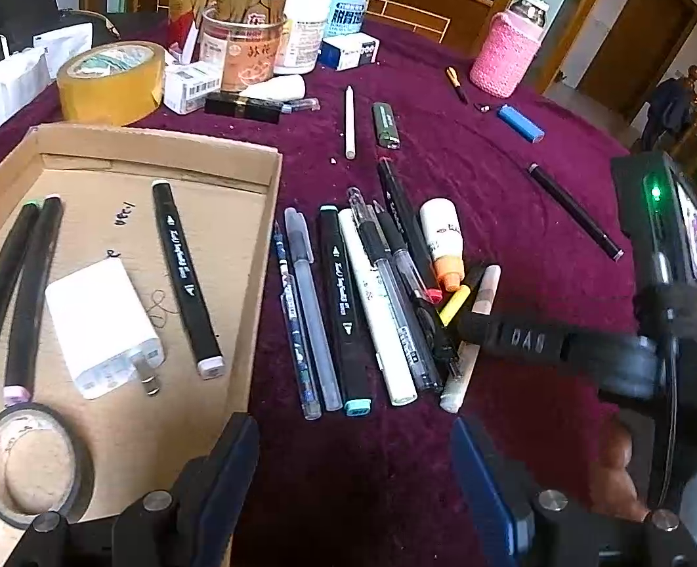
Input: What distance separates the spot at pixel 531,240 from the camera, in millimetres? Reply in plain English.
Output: The distance between the lens and the spot at pixel 531,240 is 348 millimetres.
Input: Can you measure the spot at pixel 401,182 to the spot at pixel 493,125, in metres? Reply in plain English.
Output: A straight line from the spot at pixel 401,182 to the spot at pixel 493,125 would be 0.263 metres long.
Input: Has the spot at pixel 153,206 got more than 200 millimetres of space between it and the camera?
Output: yep
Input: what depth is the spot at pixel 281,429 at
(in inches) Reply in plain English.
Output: The depth of the spot at pixel 281,429 is 7.4 inches.
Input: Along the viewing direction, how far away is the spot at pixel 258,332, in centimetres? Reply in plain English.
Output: In camera coordinates, the spot at pixel 258,332 has a depth of 21.8 centimetres.
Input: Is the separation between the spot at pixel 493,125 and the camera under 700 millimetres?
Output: yep
